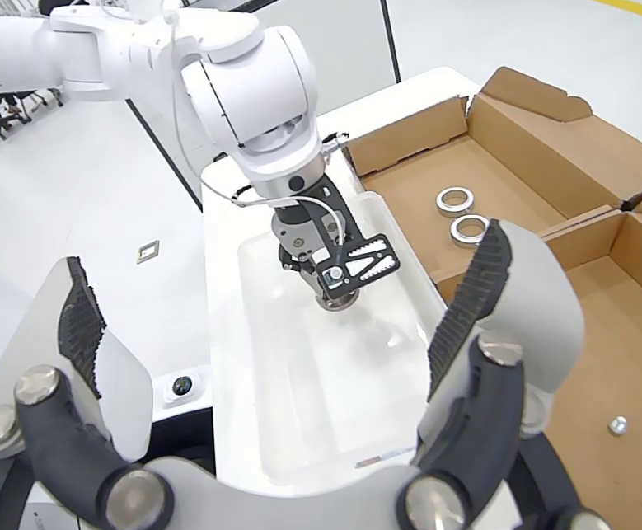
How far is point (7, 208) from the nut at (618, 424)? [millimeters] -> 3776mm
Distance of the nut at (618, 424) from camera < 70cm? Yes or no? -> yes
